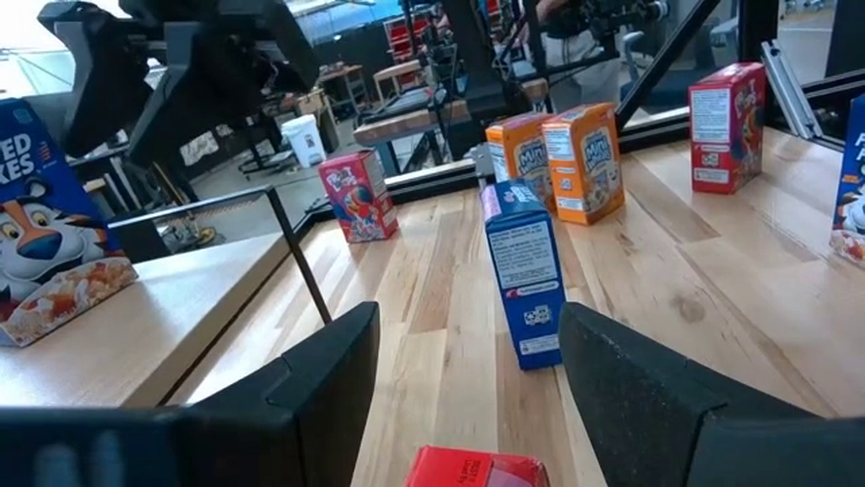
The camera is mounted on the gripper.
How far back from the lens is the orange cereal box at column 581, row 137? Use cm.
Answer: Its depth is about 47.0 centimetres.
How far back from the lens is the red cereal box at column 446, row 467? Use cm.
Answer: Its depth is about 12.3 centimetres.
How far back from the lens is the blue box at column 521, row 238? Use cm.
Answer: Its depth is about 27.9 centimetres.
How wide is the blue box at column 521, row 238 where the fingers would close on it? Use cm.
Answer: The blue box at column 521, row 238: about 4.1 centimetres.
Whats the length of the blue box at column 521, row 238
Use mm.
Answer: About 139 millimetres, I think.
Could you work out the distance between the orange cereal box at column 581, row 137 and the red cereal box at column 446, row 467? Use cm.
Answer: Around 42.1 centimetres.
